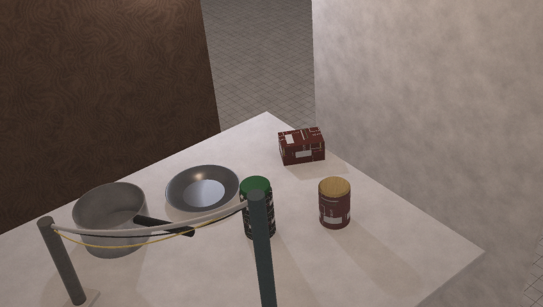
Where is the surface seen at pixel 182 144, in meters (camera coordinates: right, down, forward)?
(-0.336, -0.032, 2.051)

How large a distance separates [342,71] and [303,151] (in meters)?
0.350

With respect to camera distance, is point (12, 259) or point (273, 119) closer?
point (12, 259)

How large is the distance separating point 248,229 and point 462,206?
2.078ft

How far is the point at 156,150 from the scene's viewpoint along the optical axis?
1991 mm

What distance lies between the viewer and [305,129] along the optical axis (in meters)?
1.533

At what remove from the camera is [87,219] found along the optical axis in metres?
1.344

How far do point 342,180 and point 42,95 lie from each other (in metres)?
0.962

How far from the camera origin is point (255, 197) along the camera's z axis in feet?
2.569

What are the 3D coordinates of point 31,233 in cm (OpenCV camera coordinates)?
(-60.1, 20.1, 136.3)

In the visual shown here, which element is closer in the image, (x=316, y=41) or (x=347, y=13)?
(x=347, y=13)

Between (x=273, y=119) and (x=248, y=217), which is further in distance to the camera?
(x=273, y=119)

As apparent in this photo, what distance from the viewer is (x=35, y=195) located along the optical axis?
5.820 ft

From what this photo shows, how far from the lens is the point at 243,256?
1.245 m

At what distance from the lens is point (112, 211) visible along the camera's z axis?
1.393 metres

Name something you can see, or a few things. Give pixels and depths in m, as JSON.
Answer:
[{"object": "box", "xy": [301, 146], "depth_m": 1.475}, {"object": "pot", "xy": [114, 212], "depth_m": 1.397}, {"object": "plate", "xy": [202, 188], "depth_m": 1.450}, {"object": "can", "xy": [334, 203], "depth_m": 1.237}]

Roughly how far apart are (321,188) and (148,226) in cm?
39.8

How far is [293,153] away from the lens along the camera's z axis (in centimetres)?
148.5
